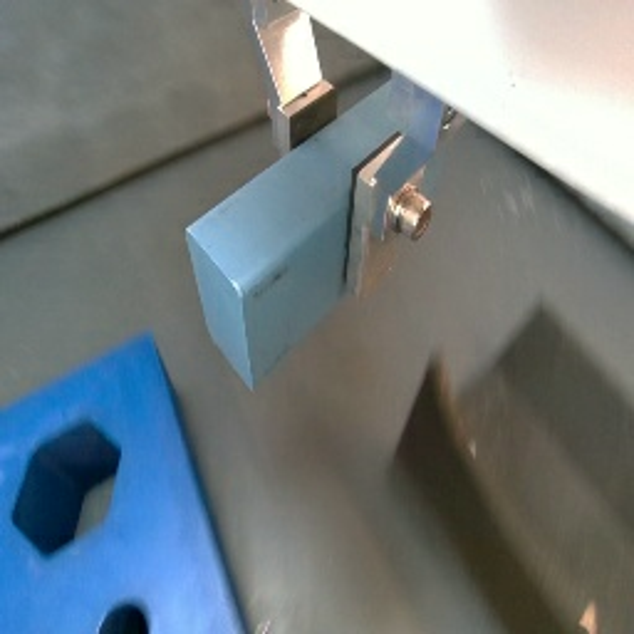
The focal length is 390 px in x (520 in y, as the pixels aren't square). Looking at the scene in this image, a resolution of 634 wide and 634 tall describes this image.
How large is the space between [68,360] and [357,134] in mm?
212

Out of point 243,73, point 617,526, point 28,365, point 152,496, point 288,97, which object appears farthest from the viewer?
point 243,73

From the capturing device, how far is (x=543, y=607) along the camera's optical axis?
14.6cm

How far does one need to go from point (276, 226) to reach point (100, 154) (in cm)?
25.5

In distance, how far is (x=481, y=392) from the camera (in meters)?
0.231

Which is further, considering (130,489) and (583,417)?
(583,417)

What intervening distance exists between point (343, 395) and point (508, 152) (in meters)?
0.241

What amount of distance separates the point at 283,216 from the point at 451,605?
165 millimetres

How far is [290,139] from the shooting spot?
0.451 feet

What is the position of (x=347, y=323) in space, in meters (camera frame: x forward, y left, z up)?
(0.260, -0.026, -0.002)

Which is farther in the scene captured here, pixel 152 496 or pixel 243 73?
pixel 243 73

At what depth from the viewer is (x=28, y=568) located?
147 mm

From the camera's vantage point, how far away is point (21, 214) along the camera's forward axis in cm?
28.7

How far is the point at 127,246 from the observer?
28.8 centimetres

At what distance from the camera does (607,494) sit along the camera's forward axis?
20.1cm

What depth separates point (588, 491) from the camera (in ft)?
0.674

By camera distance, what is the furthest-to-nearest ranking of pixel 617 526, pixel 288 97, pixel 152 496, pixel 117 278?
pixel 117 278 → pixel 617 526 → pixel 152 496 → pixel 288 97

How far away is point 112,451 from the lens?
0.634 ft

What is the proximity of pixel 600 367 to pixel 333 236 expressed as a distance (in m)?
0.172

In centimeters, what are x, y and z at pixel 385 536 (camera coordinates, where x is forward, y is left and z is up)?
(20.1, -3.9, -8.5)

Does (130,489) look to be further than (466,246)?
No

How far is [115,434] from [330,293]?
108 millimetres

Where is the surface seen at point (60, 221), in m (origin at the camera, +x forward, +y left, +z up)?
(0.299, 0.194, 0.057)
